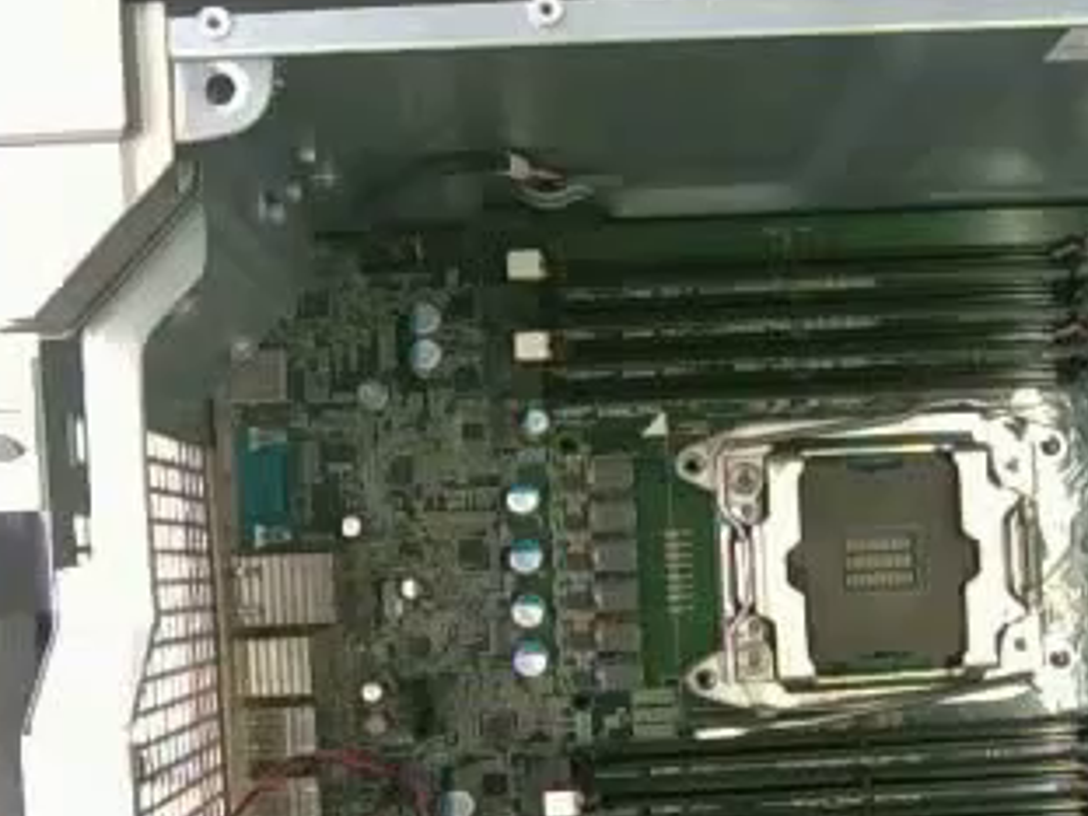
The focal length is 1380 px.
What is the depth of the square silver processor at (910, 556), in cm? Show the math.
True size ≈ 8.1 cm
Opposite edges: (723, 566), (1034, 551)
Size in the image = sqrt((1034 - 723)^2 + (566 - 551)^2) = 311 px
Distance from the camera = focal length * true size / size in the image = 1380 * 8.1 / 311 = 35.9 cm
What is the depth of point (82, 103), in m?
0.205
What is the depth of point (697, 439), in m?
0.358
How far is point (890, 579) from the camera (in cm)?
35.8
